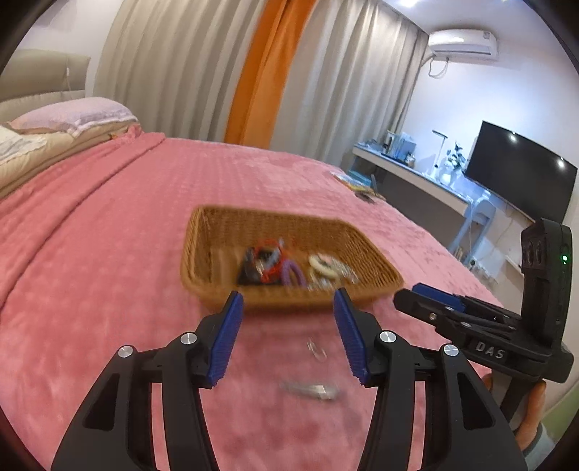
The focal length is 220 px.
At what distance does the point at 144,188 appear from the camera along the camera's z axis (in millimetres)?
452

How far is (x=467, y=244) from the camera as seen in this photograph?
130.5 centimetres

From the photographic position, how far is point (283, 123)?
1822mm

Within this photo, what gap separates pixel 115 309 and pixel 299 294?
20.8cm

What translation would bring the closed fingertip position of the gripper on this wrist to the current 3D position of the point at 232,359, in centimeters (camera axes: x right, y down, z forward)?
(-5.5, 8.3, 6.1)

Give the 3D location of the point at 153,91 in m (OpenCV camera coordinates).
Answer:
(-1.131, -1.234, 1.286)

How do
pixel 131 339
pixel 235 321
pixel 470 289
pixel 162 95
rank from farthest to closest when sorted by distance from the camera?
pixel 162 95 → pixel 470 289 → pixel 131 339 → pixel 235 321

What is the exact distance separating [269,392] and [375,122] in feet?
8.134

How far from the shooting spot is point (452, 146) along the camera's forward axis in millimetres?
1471

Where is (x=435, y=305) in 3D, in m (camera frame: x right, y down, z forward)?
(0.109, 0.049, 0.135)

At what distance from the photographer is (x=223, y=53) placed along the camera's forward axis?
1.277 metres

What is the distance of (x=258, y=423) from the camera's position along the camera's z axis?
0.140 meters

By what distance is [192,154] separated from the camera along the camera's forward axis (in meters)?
0.835

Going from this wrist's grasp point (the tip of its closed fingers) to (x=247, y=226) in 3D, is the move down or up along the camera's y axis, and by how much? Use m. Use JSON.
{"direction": "up", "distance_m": 0.056}

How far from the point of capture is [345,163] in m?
2.149

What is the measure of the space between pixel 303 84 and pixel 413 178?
1.253 metres

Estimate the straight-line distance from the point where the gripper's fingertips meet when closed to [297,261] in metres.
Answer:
0.222

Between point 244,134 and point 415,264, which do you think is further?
point 244,134

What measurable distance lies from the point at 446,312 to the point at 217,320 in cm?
14.6

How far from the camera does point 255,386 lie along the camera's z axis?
173mm

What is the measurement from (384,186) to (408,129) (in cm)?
72.0

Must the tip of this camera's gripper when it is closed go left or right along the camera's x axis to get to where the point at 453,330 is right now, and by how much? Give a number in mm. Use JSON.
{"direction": "right", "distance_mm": 102}

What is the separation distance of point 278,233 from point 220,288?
0.193 meters

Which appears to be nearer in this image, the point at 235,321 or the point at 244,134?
the point at 235,321

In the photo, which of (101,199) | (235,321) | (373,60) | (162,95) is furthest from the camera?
(373,60)

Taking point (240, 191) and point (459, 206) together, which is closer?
point (240, 191)

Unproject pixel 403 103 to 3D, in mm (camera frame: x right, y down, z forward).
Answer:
(1268, -1514, 1887)
